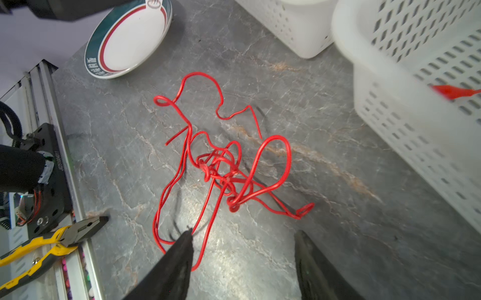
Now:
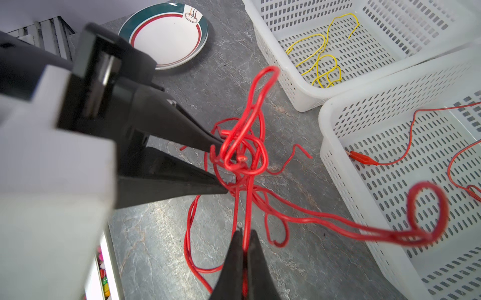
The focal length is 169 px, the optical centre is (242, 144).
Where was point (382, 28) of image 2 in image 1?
out of view
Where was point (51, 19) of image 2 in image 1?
[38, 65]
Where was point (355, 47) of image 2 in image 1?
out of view
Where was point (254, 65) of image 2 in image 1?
[234, 25]
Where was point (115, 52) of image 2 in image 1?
moved
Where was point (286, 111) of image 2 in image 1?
[289, 66]
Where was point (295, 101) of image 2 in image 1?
[296, 43]
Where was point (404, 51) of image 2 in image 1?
out of view
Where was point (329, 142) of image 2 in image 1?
[368, 68]
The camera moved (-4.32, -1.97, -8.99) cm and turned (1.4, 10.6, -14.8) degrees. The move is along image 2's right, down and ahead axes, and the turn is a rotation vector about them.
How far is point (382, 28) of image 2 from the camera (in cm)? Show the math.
Same point in image 1: out of view, so can't triangulate
Depth by eye: about 38.6 cm
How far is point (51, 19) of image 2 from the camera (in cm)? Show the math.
Same point in image 1: (38, 65)
Lens distortion: small, but non-square pixels can throw off triangulation
Depth by eye: about 42.7 cm
